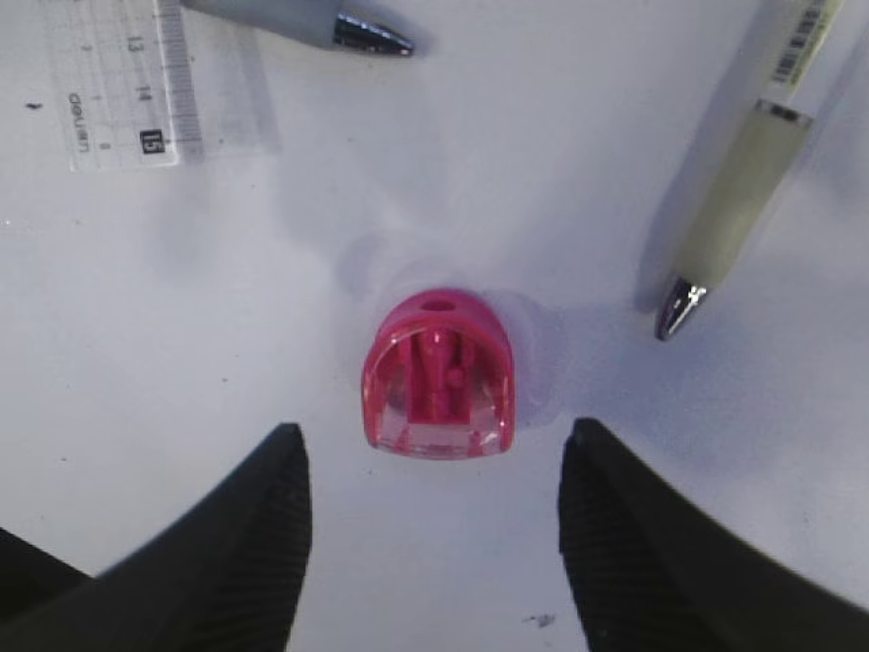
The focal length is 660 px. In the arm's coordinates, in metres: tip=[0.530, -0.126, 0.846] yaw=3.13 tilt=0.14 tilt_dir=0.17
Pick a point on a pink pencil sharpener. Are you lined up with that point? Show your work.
Pink pencil sharpener: pixel (437, 374)
Where the gripper would land: (448, 347)
Offset right in the image ≈ -0.002 m
Offset up in the image ≈ -0.008 m
Image right, in the arm's axes = (cos(yaw), sin(yaw)) = (cos(3.13), sin(3.13)) = (-1.000, 0.012)
Image up, in the arm's axes = (-sin(yaw), cos(yaw)) = (-0.012, -1.000)
Move = offset right · image right + offset up · image up = -0.002 · (-1.000, 0.012) + (-0.008) · (-0.012, -1.000) = (0.002, 0.008) m
New position = tip + move = (0.530, -0.126) + (0.002, 0.008) = (0.532, -0.118) m
Distance to move = √(0.002² + 0.008²) = 0.008 m
Lined up (within 0.02 m)? 0.008 < 0.02, so yes
